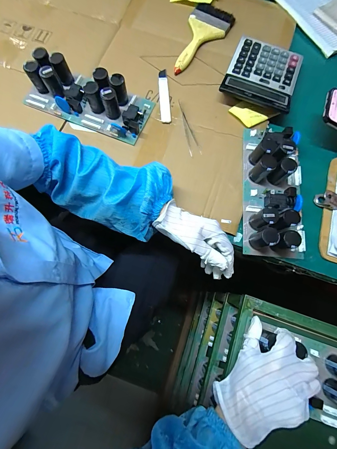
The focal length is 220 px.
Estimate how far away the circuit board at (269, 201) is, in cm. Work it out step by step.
Edge pixels: (270, 128), (270, 257)
Physical size ≈ 23.3 cm
Size in pixels = 257 − 128 = 129 px
Depth = focal length × physical size / size in pixels = 220 × 23.3 / 129 = 39.7 cm
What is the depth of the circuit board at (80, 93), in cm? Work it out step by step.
Edge pixels: (22, 66), (151, 113)
Physical size ≈ 27.6 cm
Size in pixels = √((151 − 22)² + (113 − 66)²) = 137 px
Depth = focal length × physical size / size in pixels = 220 × 27.6 / 137 = 44.3 cm
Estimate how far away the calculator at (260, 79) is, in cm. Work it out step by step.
Edge pixels: (230, 63), (295, 85)
Physical size ≈ 14.7 cm
Size in pixels = √((295 − 230)² + (85 − 63)²) = 69 px
Depth = focal length × physical size / size in pixels = 220 × 14.7 / 69 = 46.9 cm
